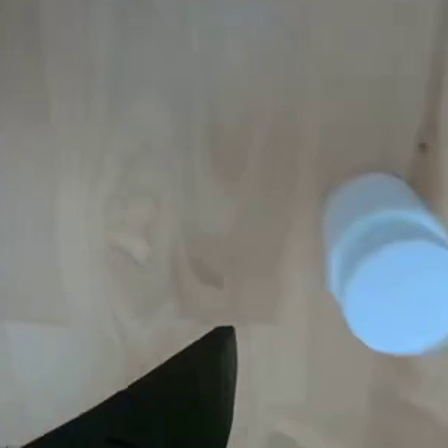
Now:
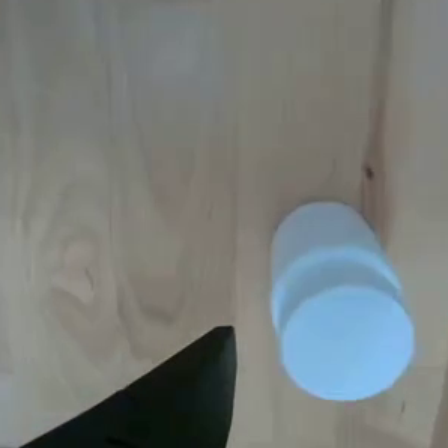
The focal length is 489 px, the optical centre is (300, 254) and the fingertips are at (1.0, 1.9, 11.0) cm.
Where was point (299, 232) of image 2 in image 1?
[353, 201]
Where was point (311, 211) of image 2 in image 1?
[366, 182]
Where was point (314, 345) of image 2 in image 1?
[373, 299]
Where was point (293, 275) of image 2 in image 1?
[350, 240]
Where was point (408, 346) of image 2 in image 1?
out of view
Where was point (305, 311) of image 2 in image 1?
[365, 270]
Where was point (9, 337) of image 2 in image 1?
[66, 290]
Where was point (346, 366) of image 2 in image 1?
[404, 318]
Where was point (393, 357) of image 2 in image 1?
out of view
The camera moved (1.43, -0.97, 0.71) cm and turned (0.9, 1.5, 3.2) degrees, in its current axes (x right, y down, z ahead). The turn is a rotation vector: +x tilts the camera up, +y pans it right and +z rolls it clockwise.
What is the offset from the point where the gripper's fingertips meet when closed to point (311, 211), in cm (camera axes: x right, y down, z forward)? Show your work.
In image 1: (366, 182)
Lens distortion: small
Corrected for the turn = (366, 182) rotated by (-0.9, -1.5, -3.2) degrees = (349, 187)
Disparity in x = 349 - 311 = 38 px
Pixels from centre = 349 - 300 = 49 px
Depth = (focal length × move right - pixels from centre × move ahead) / disparity = (489 × 1.43 - 49 × 0.71) / 38 = (699.27 - 34.79) / 38 = 664.48 / 38 = 17.5 cm
Right of the camera = (x - centre x) × depth / focal length = (311 - 300) × 17.5 / 489 = 0.4 cm
Down from the camera = (y - centre y) × depth / focal length = (211 - 254) × 17.5 / 489 = -1.5 cm
Offset = (right, down, depth) - fingertips = (0.4, -1.5, 17.5) - (1.0, 1.9, 11.0) = (-0.6, -3.4, 6.5) cm
Would closing now pinch that exact spot? no
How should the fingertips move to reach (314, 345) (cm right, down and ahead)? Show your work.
In image 1: (373, 299)
Lens distortion: small
Corrected for the turn = (373, 299) rotated by (-0.9, -1.5, -3.2) degrees = (363, 303)
Disparity in x = 363 - 314 = 49 px
Pixels from centre = 363 - 300 = 63 px
Depth = (focal length × move right - pixels from centre × move ahead) / disparity = (489 × 1.43 - 63 × 0.71) / 49 = (699.27 - 44.73) / 49 = 654.54 / 49 = 13.4 cm
Right of the camera = (x - centre x) × depth / focal length = (314 - 300) × 13.4 / 489 = 0.4 cm
Down from the camera = (y - centre y) × depth / focal length = (345 - 254) × 13.4 / 489 = 2.5 cm
Offset = (right, down, depth) - fingertips = (0.4, 2.5, 13.4) - (1.0, 1.9, 11.0) = (-0.6, 0.6, 2.4) cm
Would closing now pinch that exact spot? no
